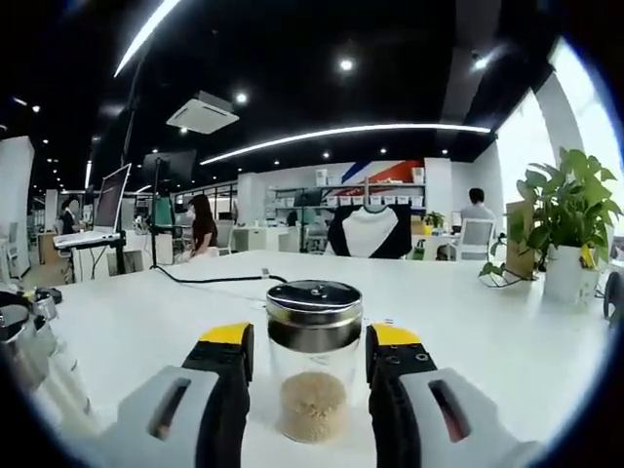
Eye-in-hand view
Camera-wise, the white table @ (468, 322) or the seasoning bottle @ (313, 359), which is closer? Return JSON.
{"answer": "seasoning bottle"}
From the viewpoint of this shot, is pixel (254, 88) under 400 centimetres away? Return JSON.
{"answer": true}
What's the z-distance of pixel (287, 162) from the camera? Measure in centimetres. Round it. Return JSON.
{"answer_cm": 553}
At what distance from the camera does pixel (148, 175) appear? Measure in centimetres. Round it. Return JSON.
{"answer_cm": 147}
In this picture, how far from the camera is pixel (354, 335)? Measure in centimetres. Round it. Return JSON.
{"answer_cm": 10}
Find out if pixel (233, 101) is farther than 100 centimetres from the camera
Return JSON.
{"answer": true}
